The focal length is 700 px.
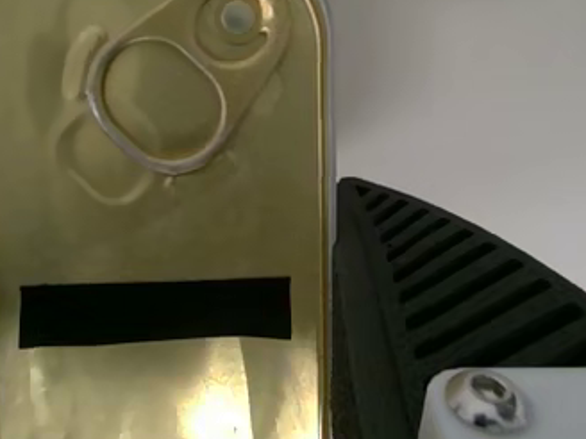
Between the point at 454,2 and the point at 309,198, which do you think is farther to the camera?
the point at 454,2

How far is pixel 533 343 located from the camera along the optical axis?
0.288ft

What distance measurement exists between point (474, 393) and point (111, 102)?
0.064m

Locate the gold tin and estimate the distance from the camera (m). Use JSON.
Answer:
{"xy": [149, 236], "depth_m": 0.106}

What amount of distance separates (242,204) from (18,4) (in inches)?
1.79

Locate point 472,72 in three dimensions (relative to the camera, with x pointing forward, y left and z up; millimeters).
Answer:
(161, -40, 34)

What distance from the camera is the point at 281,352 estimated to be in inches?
4.40

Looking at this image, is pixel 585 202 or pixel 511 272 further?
pixel 585 202

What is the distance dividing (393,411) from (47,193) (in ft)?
0.192

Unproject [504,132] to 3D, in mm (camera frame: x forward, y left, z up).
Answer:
(167, -49, 20)

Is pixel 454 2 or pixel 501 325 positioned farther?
pixel 454 2

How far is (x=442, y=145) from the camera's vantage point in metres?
0.164

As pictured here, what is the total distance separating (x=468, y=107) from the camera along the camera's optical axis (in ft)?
0.536

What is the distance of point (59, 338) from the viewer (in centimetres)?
10.6

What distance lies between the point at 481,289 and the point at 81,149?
60mm

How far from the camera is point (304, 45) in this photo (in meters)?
0.106

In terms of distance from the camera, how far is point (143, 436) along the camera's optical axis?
11.0 cm

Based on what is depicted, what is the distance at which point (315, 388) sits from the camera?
0.113m
